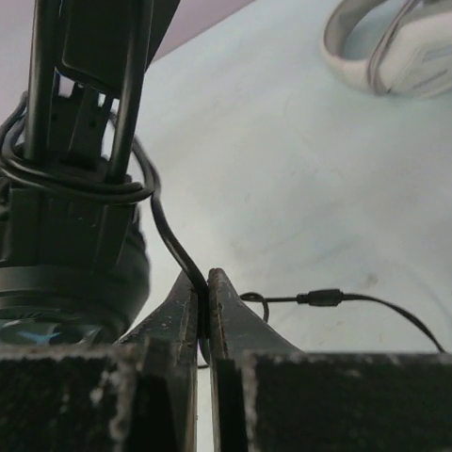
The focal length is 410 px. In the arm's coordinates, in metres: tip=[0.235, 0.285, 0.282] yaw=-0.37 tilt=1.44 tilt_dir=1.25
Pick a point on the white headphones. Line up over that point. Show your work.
White headphones: pixel (444, 38)
Going straight down, the gripper lands at: (309, 392)
Offset right in the image ≈ 0.185 m
Offset up in the image ≈ 0.298 m
Image right, in the arm's axes = (cos(yaw), sin(yaw)) = (cos(-0.37), sin(-0.37)) = (0.932, -0.362)
Image up, in the arm's axes = (-sin(yaw), cos(yaw)) = (0.362, 0.932)
Move = offset right × image right + offset up × image up = 0.185 × (0.932, -0.362) + 0.298 × (0.362, 0.932) = (0.280, 0.211) m
Goal = tip + move = (0.235, 0.285) + (0.280, 0.211) = (0.515, 0.496) m
Length of the move = √(0.280² + 0.211²) = 0.351 m
Lined up already (within 0.02 m)? 0.351 ≥ 0.02, so no
